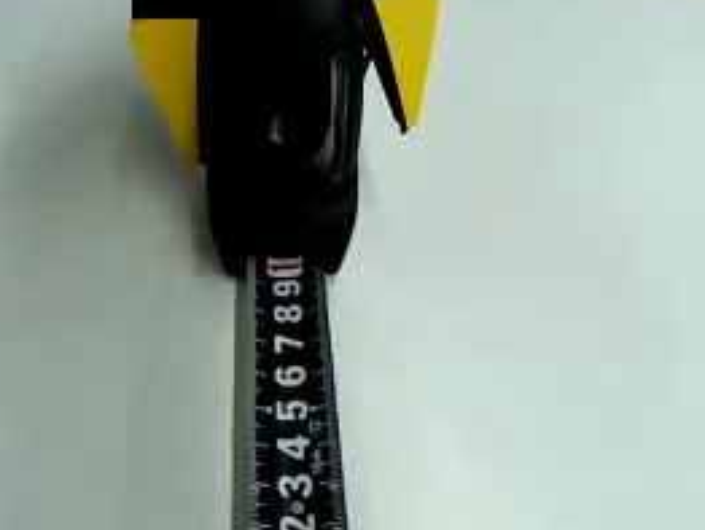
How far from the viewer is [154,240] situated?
7.25 inches

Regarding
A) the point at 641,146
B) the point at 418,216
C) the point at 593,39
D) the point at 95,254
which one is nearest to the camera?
the point at 95,254

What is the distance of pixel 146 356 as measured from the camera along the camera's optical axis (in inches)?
6.10

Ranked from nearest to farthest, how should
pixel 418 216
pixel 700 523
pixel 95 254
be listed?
pixel 700 523 < pixel 95 254 < pixel 418 216

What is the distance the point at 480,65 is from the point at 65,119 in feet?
0.676

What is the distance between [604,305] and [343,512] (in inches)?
4.54

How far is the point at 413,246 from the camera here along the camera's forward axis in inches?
7.52

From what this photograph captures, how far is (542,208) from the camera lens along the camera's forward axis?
0.210 metres

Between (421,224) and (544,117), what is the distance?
104 mm

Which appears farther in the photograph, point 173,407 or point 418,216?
point 418,216

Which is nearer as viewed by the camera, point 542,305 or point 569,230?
point 542,305

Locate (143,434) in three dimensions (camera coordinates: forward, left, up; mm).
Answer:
(139, 55, -45)

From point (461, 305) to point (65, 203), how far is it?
0.147 meters

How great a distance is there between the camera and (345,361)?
0.160 m

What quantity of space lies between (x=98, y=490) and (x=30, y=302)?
0.071m

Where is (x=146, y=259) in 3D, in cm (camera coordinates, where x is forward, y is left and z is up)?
(17.9, 6.7, 0.2)

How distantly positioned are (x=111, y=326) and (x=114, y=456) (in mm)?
42

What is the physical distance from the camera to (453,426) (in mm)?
149

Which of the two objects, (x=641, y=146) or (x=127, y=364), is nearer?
(x=127, y=364)

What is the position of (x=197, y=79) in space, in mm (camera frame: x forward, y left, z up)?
(151, 43, 53)

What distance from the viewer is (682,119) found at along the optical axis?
0.904ft

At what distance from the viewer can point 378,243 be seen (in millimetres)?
191

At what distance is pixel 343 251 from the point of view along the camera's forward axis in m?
0.167
